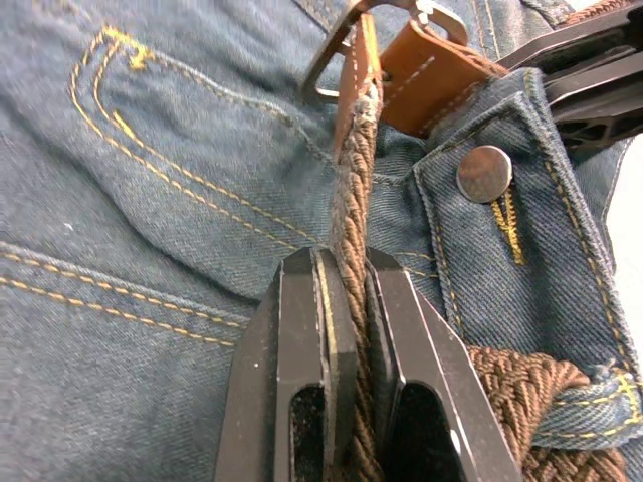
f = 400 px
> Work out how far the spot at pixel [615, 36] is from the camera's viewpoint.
122 mm
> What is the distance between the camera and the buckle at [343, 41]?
113 mm
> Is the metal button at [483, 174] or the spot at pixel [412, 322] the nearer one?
The spot at pixel [412, 322]
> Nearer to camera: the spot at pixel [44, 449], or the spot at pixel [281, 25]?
The spot at pixel [44, 449]
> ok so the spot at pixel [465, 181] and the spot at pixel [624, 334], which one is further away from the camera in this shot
The spot at pixel [465, 181]
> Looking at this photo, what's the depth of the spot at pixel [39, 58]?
121 mm
